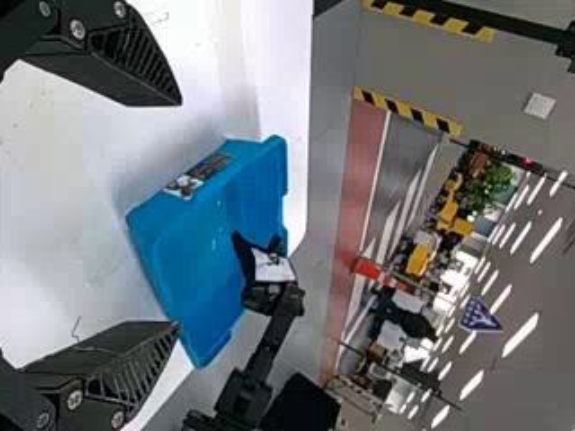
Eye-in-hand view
Q: Estimate the true distance between the spot at (114, 318) and the label at (200, 176). Reply in plain English.
A: About 8.3 inches apart.
Q: Compute the depth of the label at (200, 176) in camera coordinates. Reply in plain English.
A: Close to 18.5 inches.
Q: Need depth of the spot at (114, 318) from the camera. Reply in plain English.
A: 19.9 inches or so.
Q: Estimate the true distance between the spot at (568, 358) and the spot at (202, 243). Reply in plain English.
A: Just about 184.4 inches.
Q: What's the depth to the spot at (202, 243)? Reply in plain English.
A: 22.8 inches, roughly.
Q: what is distance between the spot at (159, 166) and the spot at (220, 286)
Reply in plain English.
A: Just about 10.1 inches.
Q: Estimate the distance between the camera and the spot at (568, 358). Reply in plain English.
A: The camera is 150.0 inches from the spot at (568, 358).
Q: Is the spot at (543, 395) or is the spot at (159, 166) the farther one from the camera? Reply in plain English.
A: That would be the spot at (543, 395).
